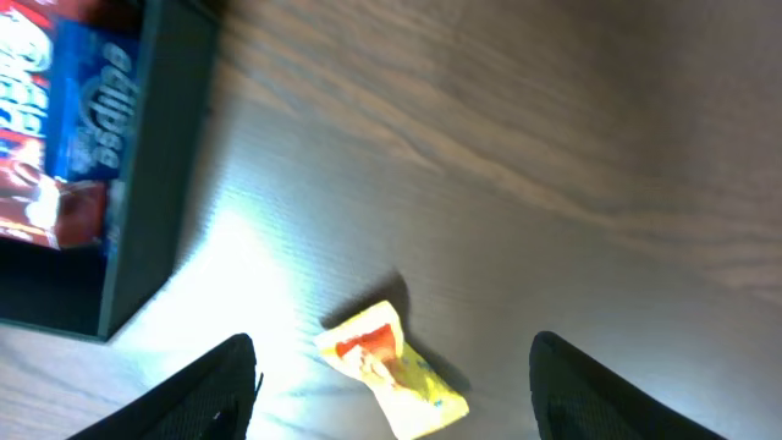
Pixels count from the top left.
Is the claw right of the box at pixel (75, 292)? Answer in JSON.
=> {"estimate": true}
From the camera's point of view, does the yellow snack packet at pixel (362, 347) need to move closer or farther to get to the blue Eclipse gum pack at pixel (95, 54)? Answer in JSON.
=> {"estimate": "closer"}
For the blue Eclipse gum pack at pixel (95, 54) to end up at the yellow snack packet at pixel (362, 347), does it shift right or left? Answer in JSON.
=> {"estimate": "right"}
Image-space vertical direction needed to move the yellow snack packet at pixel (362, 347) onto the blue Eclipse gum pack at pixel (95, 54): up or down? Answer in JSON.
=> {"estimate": "up"}
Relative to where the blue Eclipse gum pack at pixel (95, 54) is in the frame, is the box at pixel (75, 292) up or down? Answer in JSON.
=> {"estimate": "down"}
